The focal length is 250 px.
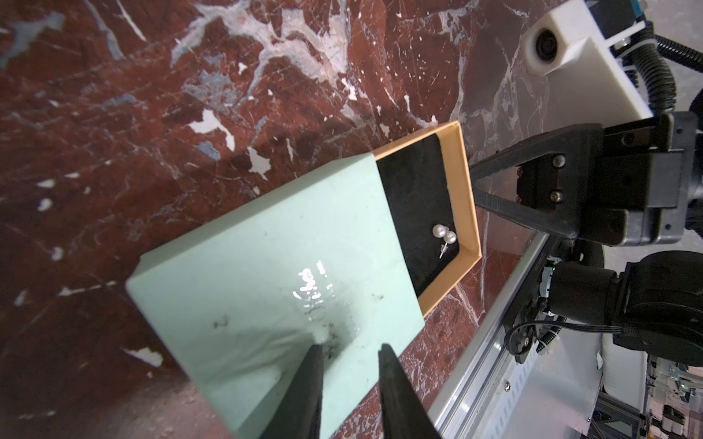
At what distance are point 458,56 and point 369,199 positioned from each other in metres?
0.17

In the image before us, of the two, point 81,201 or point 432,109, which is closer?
point 81,201

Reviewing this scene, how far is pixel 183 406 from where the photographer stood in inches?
4.01

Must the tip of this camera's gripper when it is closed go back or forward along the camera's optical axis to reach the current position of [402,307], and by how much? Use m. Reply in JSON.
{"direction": "forward", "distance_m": 0.027}

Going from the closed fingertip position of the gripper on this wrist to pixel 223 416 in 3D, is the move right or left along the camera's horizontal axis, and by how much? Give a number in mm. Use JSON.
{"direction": "left", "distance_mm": 40}

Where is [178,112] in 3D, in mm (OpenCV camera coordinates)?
(-66, -38, 95)

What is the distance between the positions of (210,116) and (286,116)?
0.03 metres

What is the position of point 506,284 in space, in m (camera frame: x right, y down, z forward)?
(0.174, 0.068, 0.274)

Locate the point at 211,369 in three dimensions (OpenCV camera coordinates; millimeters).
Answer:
(-42, 43, 75)

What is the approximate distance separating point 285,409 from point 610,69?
0.23 meters

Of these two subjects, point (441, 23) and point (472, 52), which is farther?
point (472, 52)

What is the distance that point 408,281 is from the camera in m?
0.12

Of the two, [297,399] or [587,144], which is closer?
[297,399]

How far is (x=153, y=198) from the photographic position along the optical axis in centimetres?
9.2

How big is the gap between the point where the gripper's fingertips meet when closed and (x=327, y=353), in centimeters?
1.0

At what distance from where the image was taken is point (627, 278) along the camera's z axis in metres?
0.25

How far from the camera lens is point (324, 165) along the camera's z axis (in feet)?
0.41

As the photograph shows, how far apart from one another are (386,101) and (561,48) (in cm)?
11.3

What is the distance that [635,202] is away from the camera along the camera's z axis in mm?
134

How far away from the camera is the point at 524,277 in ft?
0.94

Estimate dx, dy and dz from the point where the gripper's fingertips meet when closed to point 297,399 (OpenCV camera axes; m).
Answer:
(-0.015, -0.004, -0.027)

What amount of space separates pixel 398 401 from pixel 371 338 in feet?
0.15

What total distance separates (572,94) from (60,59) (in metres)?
0.27

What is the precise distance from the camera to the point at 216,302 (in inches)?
2.92

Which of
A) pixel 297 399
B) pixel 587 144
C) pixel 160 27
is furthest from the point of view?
pixel 587 144

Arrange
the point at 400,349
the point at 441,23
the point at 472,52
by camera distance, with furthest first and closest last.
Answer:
the point at 472,52, the point at 441,23, the point at 400,349

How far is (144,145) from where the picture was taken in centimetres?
9.0
